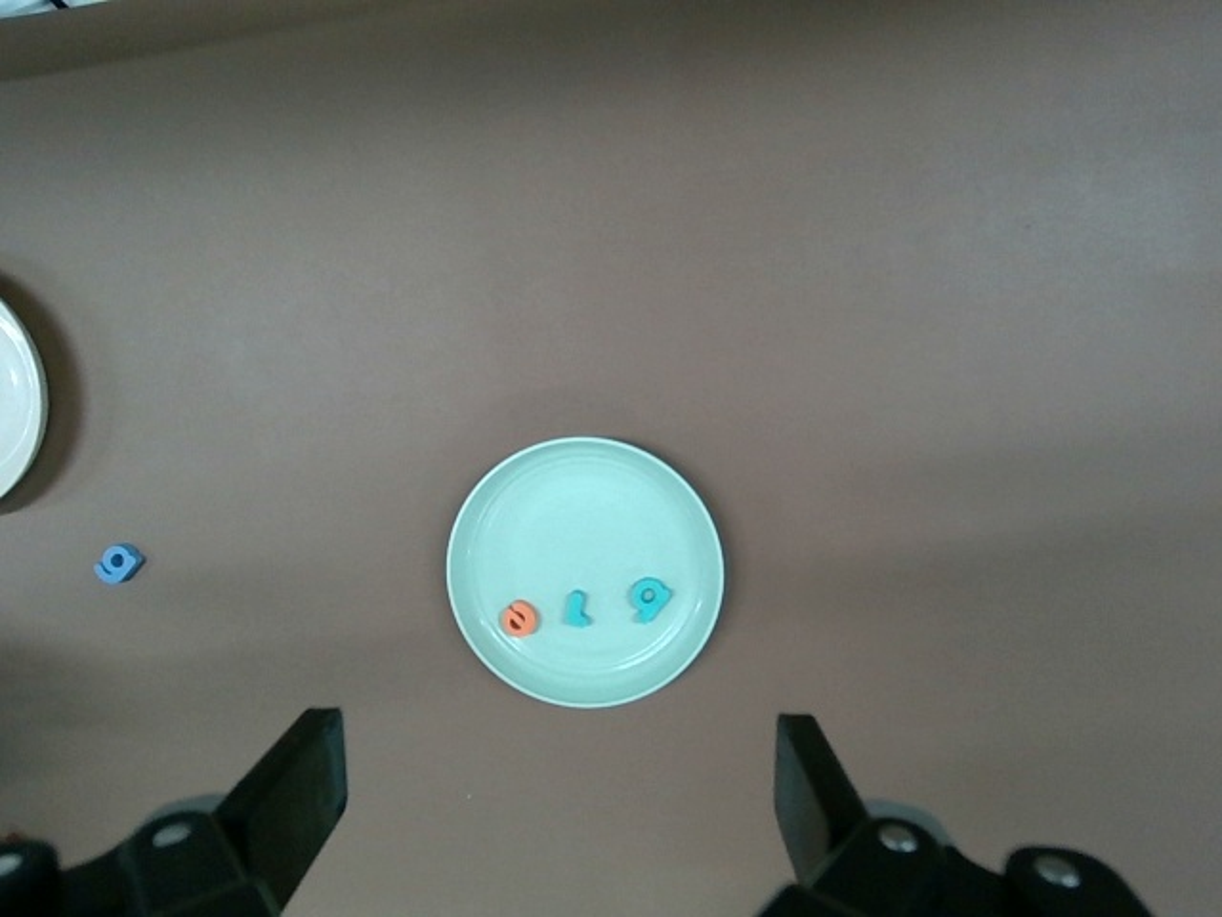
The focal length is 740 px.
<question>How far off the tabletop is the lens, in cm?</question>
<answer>53 centimetres</answer>
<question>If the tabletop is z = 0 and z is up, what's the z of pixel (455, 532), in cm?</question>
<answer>3 centimetres</answer>
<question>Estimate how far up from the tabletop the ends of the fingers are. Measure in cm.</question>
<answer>38 centimetres</answer>
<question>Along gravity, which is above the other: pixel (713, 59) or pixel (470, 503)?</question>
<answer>pixel (470, 503)</answer>
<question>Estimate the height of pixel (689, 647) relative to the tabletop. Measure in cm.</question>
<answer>2 centimetres</answer>
